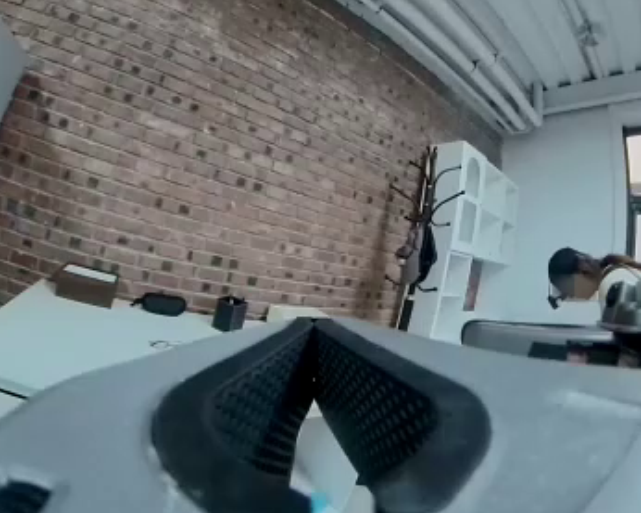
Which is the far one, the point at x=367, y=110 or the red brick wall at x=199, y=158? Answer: The point at x=367, y=110, I'd say.
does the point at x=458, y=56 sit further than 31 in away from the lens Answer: yes
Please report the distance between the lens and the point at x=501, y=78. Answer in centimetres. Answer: About 154.8 cm.
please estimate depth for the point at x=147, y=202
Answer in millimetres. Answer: Around 953 mm.
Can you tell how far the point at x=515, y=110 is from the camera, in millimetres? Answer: Maybe 1963 mm.
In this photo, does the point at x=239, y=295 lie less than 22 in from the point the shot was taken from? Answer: no
